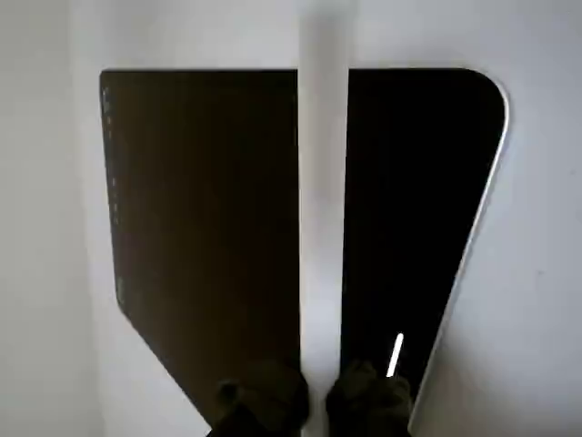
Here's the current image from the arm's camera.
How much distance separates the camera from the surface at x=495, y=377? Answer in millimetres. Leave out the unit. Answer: 92
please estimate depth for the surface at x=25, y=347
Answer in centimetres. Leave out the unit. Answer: 41.4
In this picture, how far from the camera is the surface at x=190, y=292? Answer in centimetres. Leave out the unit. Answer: 21.6
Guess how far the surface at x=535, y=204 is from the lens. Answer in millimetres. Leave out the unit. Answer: 78
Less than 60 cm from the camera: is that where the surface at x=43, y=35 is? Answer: Yes
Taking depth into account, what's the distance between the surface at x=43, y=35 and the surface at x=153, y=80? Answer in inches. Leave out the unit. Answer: 9.0
